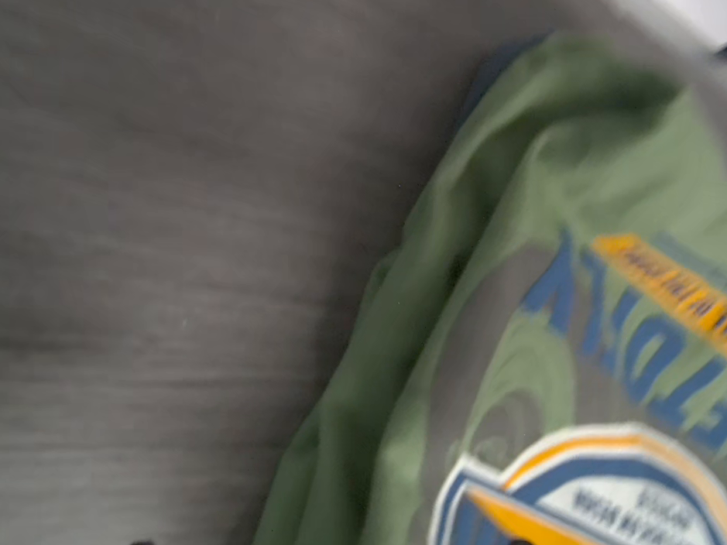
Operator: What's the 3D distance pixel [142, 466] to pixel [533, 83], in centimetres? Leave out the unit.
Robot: 15.2
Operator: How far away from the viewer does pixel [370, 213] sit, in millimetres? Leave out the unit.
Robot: 163
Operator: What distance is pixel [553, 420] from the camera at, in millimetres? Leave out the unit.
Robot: 150
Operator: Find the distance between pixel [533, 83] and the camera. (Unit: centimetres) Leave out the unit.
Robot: 16.5
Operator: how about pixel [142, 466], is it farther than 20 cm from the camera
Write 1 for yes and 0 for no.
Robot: 0
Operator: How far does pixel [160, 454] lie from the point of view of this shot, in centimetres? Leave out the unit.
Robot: 13.0
